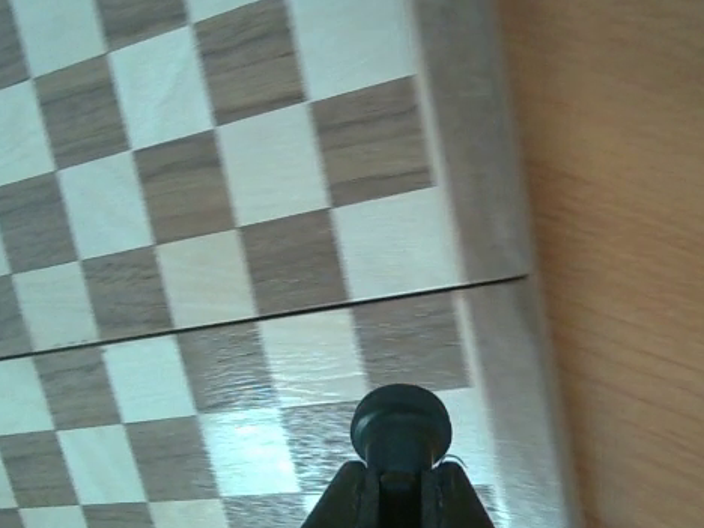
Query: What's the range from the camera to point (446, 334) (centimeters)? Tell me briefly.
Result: Approximately 16.3 centimeters.
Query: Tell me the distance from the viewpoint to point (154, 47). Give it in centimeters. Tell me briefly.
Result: Looks like 18.0 centimeters.
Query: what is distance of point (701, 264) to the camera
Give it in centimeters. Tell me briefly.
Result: Depth: 16.0 centimeters.
